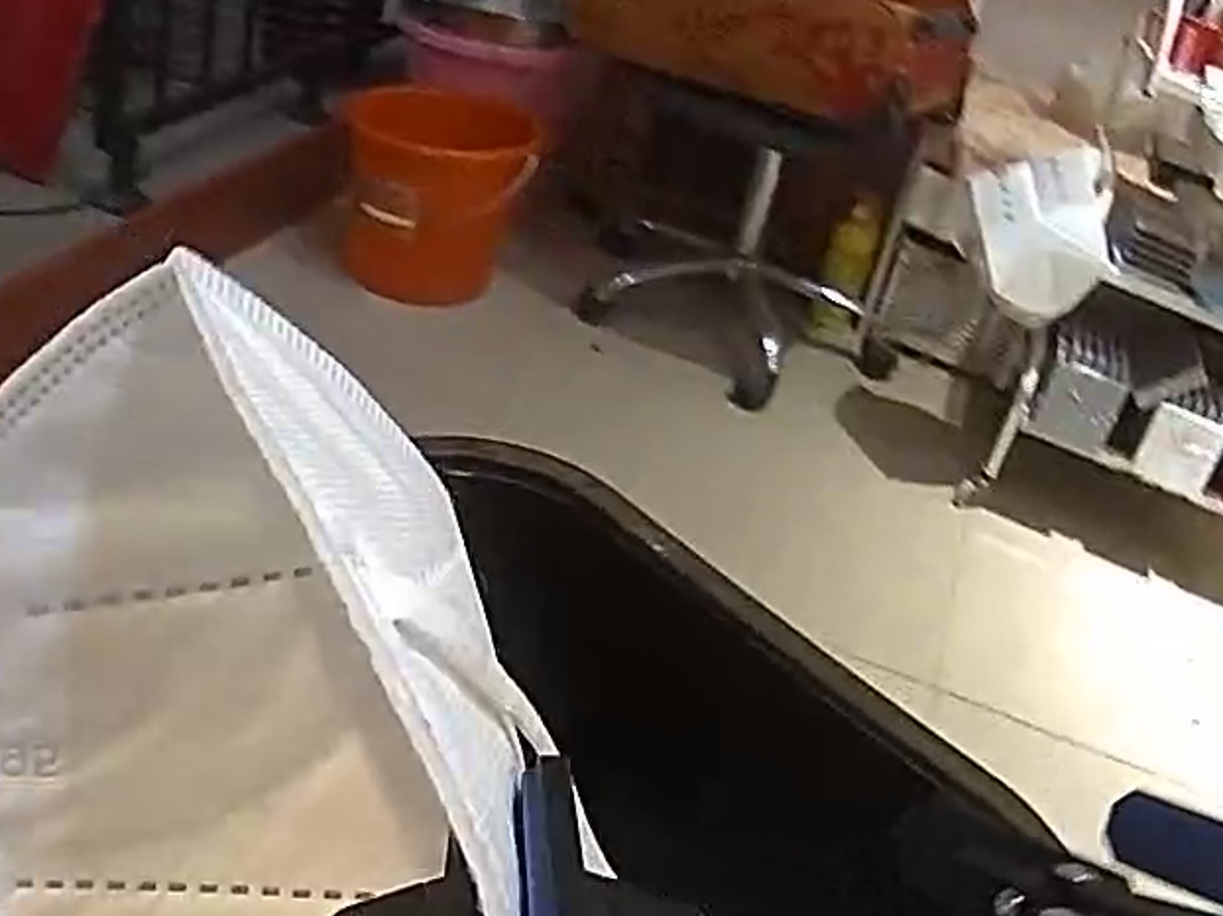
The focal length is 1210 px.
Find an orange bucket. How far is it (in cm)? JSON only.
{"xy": [435, 191], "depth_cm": 164.0}
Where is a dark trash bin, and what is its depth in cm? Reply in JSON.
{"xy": [706, 667], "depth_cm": 36.8}
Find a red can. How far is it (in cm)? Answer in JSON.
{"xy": [18, 57], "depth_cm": 152.6}
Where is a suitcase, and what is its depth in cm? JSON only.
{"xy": [765, 38], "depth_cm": 142.5}
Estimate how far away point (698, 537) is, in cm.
139.8
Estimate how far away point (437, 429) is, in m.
1.487
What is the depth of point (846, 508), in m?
1.507
